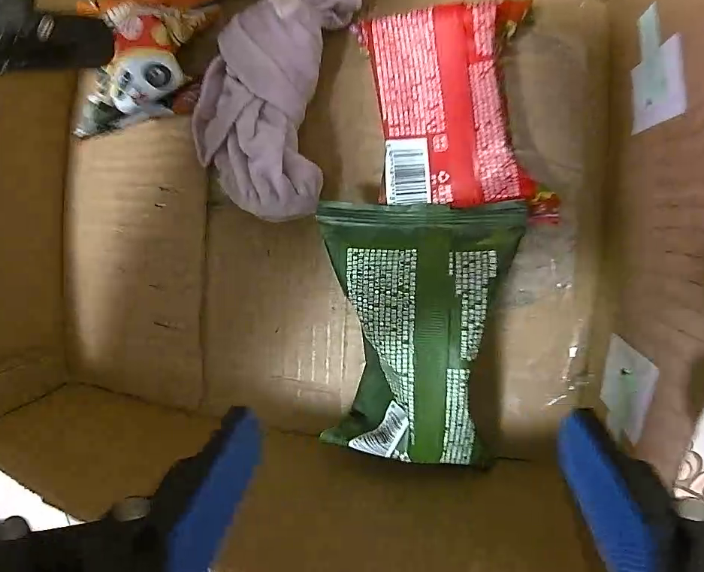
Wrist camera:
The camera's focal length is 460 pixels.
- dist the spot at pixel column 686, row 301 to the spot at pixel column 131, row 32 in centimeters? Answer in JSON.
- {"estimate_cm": 24.5}
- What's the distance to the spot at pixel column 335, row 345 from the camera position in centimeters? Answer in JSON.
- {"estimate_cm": 22.8}
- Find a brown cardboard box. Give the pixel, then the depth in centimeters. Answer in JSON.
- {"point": [662, 246], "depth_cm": 12.8}
